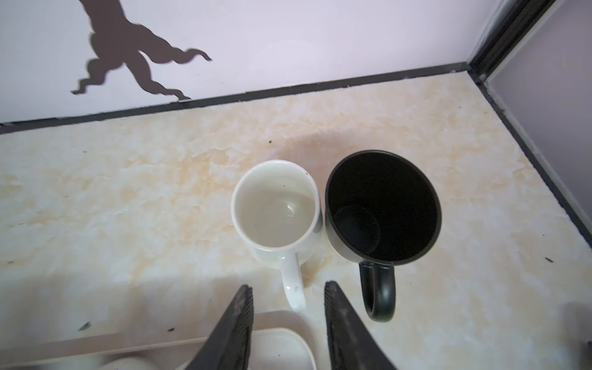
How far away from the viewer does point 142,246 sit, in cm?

~26.4 cm

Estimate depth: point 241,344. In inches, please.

~2.9 in

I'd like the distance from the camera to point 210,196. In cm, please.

~28.7 cm

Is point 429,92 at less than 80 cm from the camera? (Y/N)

Y

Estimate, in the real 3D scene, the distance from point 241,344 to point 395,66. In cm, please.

~44.7 cm

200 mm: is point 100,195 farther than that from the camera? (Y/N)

Y

